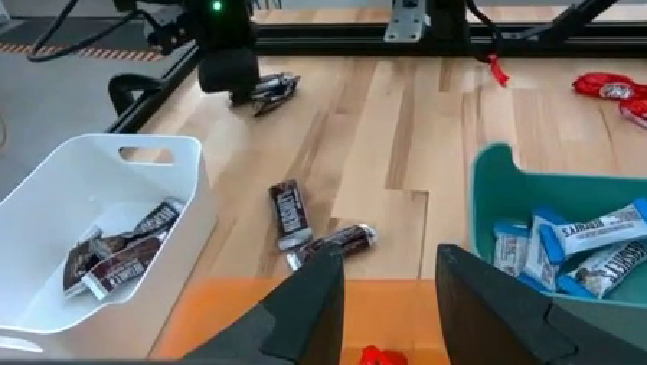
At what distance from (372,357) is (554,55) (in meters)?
0.499

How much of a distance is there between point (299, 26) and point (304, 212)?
0.409m

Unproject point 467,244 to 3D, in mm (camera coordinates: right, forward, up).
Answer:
(121, 386, -52)

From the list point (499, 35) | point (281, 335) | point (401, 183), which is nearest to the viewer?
point (281, 335)

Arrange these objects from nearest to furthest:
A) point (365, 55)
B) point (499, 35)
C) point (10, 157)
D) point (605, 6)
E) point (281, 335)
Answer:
point (281, 335)
point (605, 6)
point (499, 35)
point (365, 55)
point (10, 157)

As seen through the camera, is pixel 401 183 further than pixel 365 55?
No

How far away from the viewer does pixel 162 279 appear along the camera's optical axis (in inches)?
13.88

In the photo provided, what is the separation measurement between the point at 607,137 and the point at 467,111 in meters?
0.148

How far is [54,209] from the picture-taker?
1.369 feet

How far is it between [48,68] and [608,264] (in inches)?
129.85

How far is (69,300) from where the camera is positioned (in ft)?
1.284

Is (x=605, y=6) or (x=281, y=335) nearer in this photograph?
(x=281, y=335)

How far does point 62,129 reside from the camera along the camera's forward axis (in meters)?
2.337

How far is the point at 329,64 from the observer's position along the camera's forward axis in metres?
0.663

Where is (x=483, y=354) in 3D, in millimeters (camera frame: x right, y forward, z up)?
(27, 76, -29)

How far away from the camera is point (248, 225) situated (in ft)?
1.430

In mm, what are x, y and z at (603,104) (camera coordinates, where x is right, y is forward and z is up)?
(320, 514, 89)

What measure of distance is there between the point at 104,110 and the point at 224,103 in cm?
208.2

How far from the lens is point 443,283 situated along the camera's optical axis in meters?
0.097

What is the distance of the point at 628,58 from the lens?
582 mm

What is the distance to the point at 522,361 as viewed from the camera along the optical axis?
62 millimetres

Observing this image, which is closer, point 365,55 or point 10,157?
point 365,55

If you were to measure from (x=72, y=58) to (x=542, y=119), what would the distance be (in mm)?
3165
